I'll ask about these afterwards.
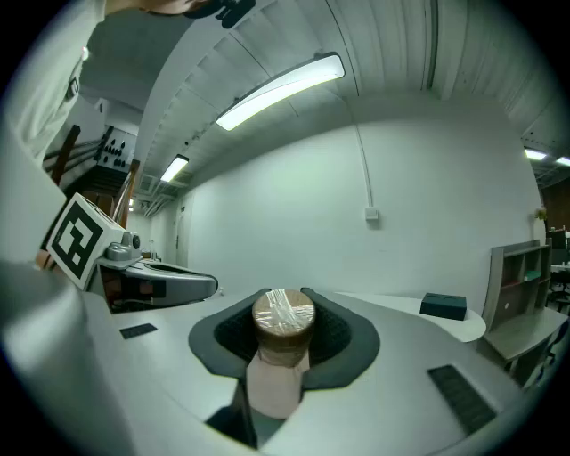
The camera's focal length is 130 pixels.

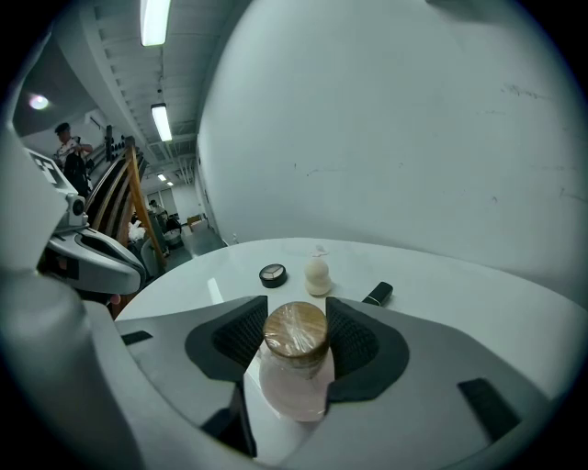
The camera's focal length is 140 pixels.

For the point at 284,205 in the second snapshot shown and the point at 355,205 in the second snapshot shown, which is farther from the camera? The point at 284,205 in the second snapshot shown.
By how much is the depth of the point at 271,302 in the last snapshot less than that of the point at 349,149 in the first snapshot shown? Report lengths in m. 0.81 m.
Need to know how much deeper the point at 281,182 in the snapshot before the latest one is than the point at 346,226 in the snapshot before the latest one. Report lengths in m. About 0.37 m.
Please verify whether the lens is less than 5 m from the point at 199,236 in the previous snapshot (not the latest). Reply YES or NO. YES.
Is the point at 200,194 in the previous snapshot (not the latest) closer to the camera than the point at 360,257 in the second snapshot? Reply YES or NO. NO.
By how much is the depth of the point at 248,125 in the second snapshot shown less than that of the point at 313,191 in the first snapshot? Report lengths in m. 0.57 m.
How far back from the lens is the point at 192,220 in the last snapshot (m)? About 4.42 m.
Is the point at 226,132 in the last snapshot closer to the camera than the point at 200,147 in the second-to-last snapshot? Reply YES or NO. YES.
